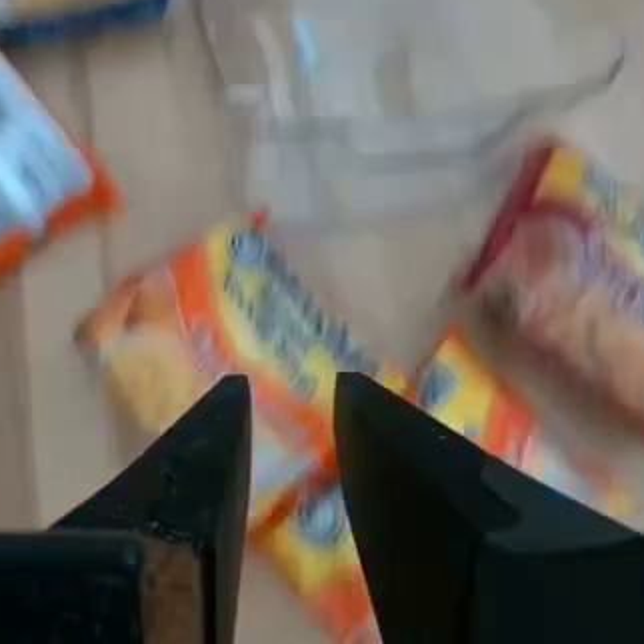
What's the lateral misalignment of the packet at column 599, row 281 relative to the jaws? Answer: right: 15.7 centimetres
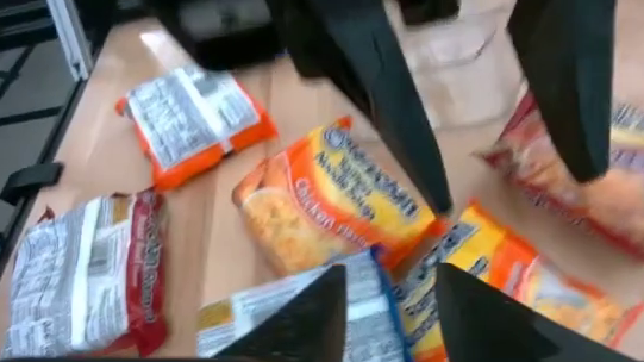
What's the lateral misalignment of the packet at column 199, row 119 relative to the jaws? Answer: left: 14.5 centimetres
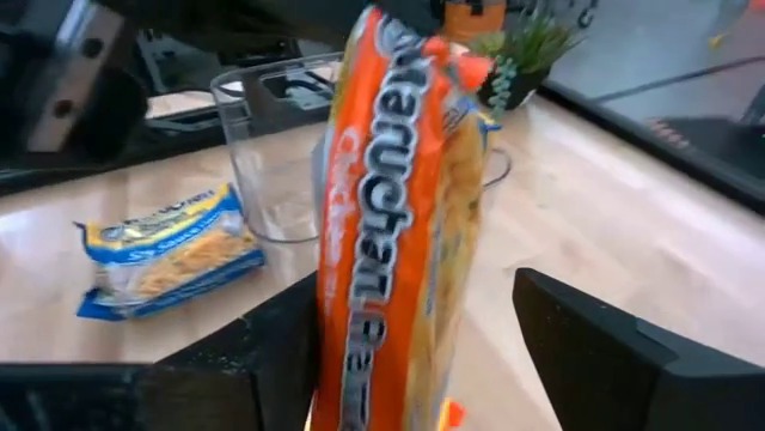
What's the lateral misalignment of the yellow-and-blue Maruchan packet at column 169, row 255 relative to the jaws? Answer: left: 17.6 centimetres
